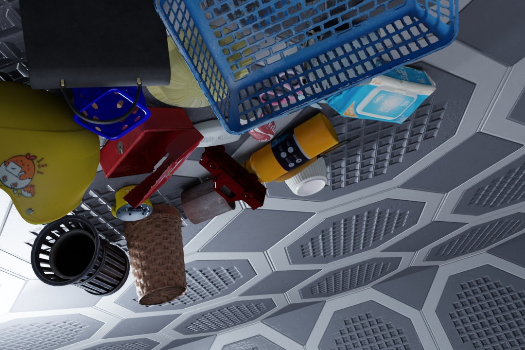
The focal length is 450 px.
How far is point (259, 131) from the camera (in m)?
0.845
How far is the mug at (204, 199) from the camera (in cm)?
107.5
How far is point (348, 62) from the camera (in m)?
0.732
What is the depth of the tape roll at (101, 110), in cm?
75.8
